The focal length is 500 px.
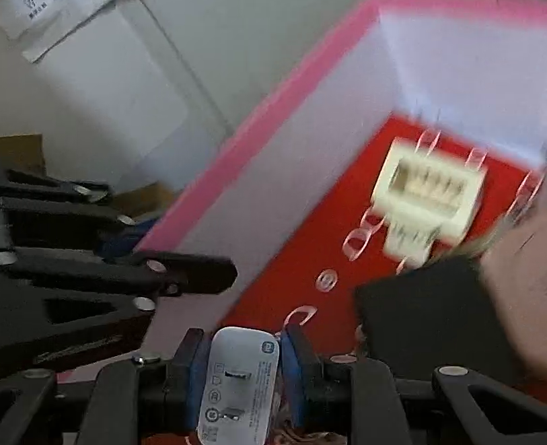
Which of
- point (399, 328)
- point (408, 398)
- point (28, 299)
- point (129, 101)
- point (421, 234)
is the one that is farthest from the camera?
point (129, 101)

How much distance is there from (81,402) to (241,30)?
4.168ft

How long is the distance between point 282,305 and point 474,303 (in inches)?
3.87

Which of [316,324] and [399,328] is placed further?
[316,324]

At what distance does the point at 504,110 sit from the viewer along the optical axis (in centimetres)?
27.4

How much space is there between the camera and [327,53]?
267 millimetres

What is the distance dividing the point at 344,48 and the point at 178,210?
0.133 meters

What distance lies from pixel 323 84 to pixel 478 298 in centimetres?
13.9

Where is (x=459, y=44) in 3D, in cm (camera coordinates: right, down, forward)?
(10.6, -9.9, 26.0)

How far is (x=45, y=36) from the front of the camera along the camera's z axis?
0.956 meters

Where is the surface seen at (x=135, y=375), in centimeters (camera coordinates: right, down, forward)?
(-2.6, 2.9, 9.0)

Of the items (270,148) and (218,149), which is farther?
(218,149)

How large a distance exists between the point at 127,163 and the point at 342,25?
3.299ft

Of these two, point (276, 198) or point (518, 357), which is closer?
point (518, 357)

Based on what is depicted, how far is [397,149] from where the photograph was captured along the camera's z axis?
0.257m

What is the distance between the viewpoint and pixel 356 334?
24.0 centimetres

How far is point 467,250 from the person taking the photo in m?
0.233

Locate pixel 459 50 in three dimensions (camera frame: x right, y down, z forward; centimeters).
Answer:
(10.7, -9.7, 26.4)

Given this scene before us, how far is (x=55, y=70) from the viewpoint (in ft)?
3.294

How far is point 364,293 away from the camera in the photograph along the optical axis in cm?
23.4

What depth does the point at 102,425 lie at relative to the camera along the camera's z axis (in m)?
0.070

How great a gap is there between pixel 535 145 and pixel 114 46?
3.303 ft

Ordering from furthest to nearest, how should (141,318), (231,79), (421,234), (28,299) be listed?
1. (231,79)
2. (421,234)
3. (141,318)
4. (28,299)
